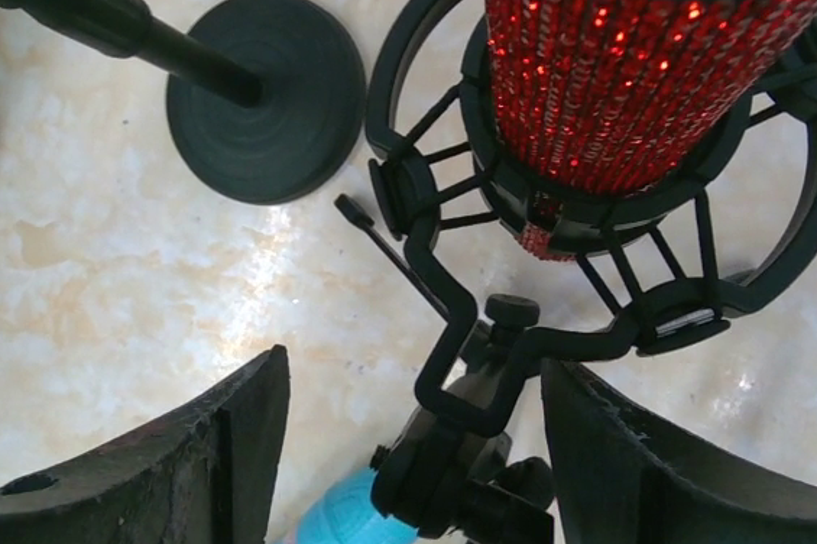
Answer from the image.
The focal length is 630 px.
Operator: Estimate the distance between the fingertips and the glittery red microphone at column 645, row 16.
Robot: ~106 millimetres
Operator: How far must I push the gripper forward so the fingertips line up with the round-based stand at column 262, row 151?
Robot: ~172 millimetres
Operator: Looking at the gripper, is the round-based stand off to its left or its right?
Robot: Left
